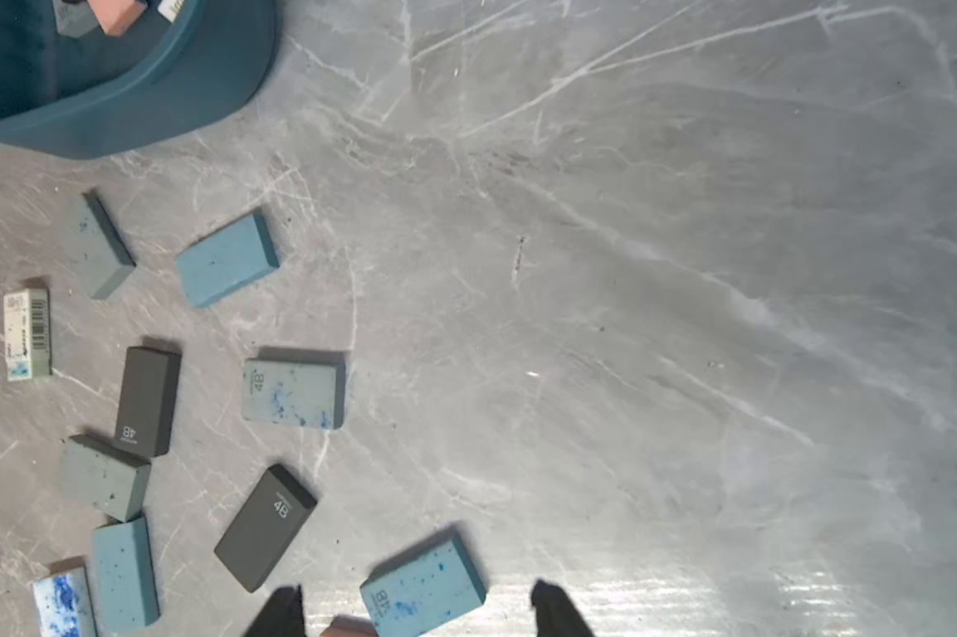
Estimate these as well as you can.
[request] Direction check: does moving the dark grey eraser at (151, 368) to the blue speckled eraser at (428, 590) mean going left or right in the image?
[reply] Right
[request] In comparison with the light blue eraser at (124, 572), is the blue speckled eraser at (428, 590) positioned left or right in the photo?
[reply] Right
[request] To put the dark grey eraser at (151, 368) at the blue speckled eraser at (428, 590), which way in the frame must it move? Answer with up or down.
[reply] Down
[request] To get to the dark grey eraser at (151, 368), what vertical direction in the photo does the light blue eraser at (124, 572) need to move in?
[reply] Up
